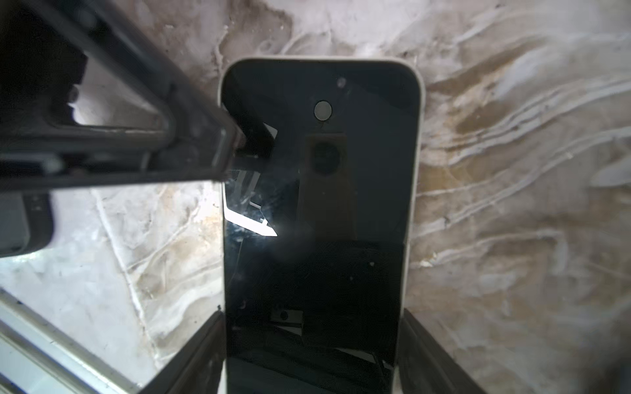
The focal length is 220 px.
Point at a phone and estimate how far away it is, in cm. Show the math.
Location: (317, 170)
Opposite edges: (224, 225), (409, 225)
Size in pixels = 409 - 224 = 185 px
True size ≈ 8.3 cm
Distance from the camera = focal length × true size / size in pixels = 220 × 8.3 / 185 = 9.9 cm
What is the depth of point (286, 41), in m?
0.10
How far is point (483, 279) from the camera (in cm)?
9.1
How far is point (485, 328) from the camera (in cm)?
9.1
